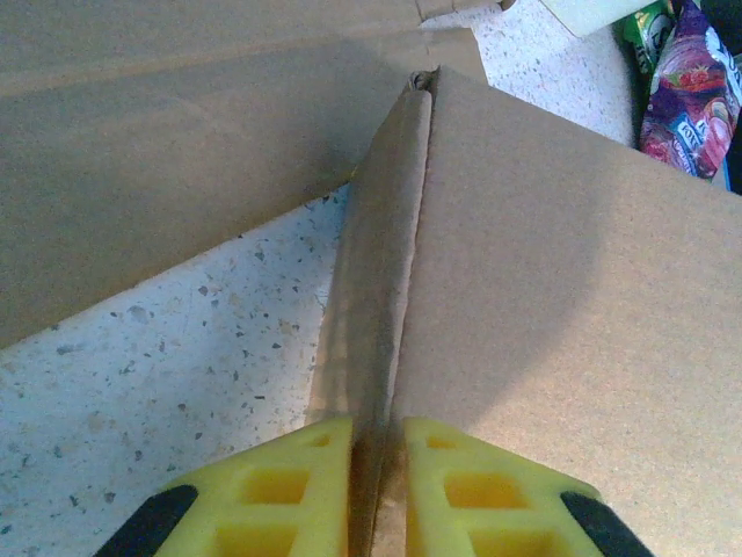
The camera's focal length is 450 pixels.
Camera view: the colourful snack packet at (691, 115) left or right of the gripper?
Right
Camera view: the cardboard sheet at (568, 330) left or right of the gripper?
Right
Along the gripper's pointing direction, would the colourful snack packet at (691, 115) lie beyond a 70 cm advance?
No
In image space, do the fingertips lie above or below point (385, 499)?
Above
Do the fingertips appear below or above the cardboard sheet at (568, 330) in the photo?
Below
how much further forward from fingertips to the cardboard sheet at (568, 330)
3.3 cm
